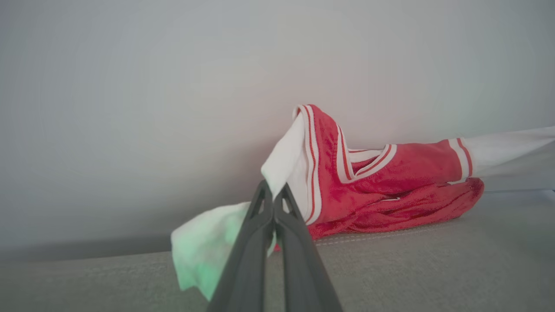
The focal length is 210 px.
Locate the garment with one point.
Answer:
[381,186]

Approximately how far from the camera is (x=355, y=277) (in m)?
0.180

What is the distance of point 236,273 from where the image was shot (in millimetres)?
59

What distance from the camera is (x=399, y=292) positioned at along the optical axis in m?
0.170

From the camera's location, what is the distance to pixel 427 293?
17.0 cm

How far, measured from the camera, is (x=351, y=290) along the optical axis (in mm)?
169

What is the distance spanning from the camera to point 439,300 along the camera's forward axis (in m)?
0.167

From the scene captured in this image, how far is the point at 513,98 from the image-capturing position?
280 mm
